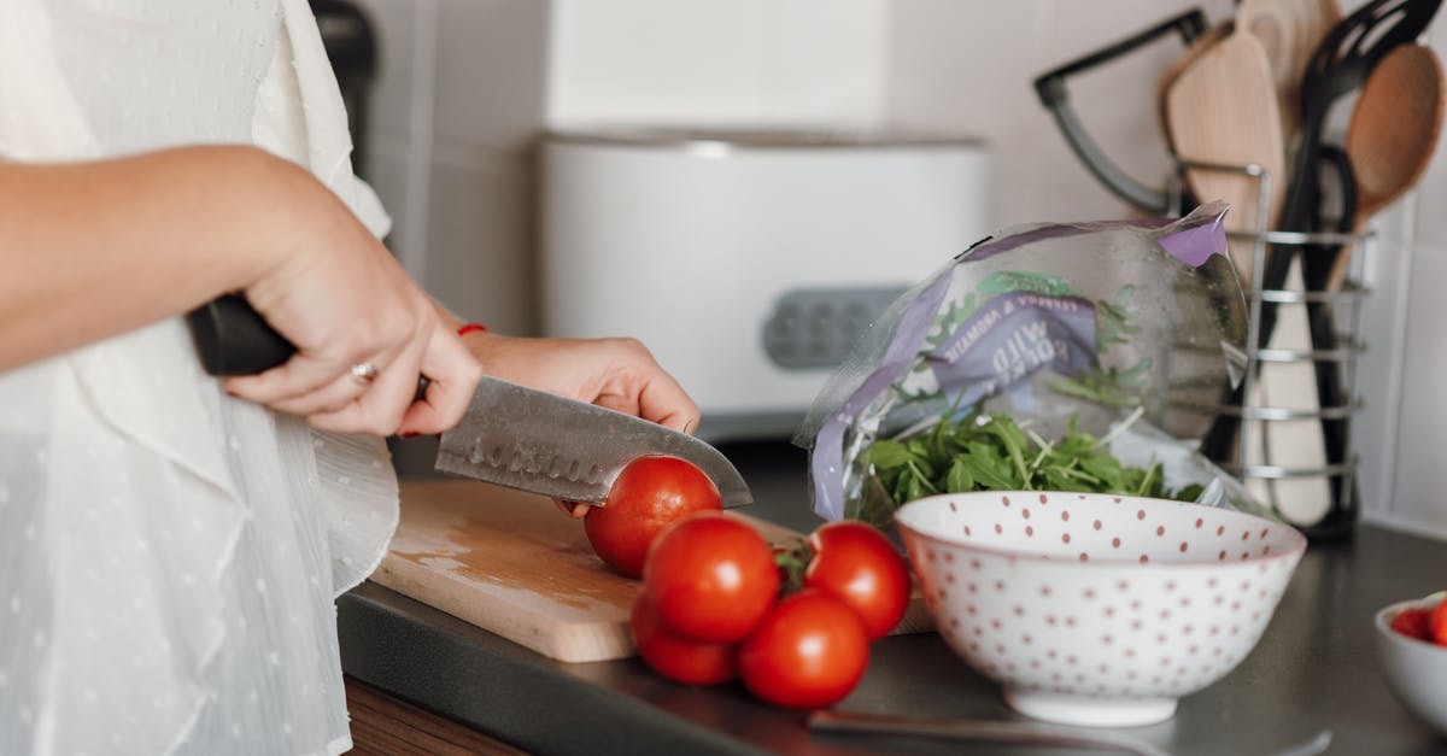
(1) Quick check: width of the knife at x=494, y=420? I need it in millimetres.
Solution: Approximately 47 mm.
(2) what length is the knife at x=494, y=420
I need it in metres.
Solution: Estimated 0.276 m.
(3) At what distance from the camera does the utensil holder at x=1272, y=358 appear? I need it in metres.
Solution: 1.452 m or so.
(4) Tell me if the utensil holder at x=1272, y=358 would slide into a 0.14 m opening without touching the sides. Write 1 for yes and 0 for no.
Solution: 1
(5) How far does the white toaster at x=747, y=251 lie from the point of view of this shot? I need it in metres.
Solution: Its depth is about 1.691 m.
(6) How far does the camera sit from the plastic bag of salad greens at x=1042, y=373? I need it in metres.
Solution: That's 1.380 m.
